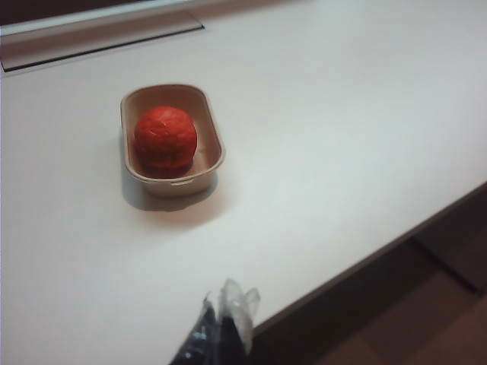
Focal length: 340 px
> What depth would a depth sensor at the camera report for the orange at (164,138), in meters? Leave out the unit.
0.387
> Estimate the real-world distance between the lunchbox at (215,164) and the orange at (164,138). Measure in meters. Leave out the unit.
0.065
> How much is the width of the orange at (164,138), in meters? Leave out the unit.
0.069
